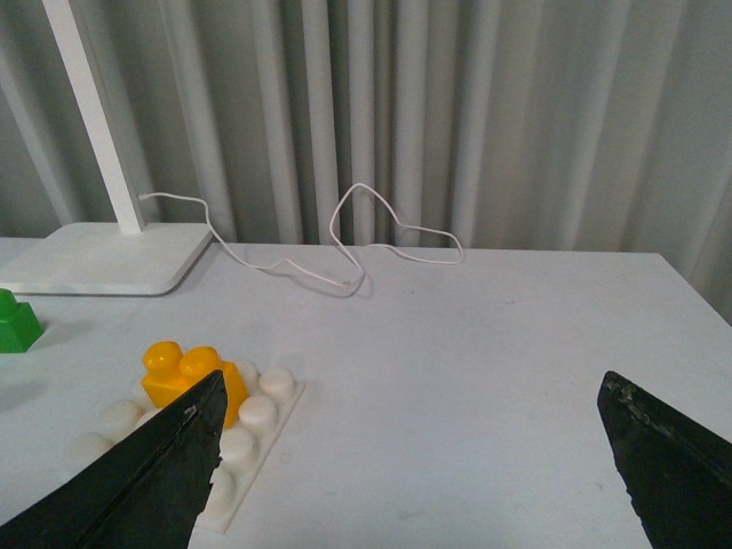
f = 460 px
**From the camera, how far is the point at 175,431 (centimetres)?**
~7.8 cm

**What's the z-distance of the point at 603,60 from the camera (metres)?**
~0.479 m

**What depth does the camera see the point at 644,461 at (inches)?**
~3.3 in

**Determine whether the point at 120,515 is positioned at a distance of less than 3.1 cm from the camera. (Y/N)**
N

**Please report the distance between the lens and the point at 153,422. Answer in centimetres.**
~8.0 cm

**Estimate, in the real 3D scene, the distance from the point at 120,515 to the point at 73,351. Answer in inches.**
~16.7 in

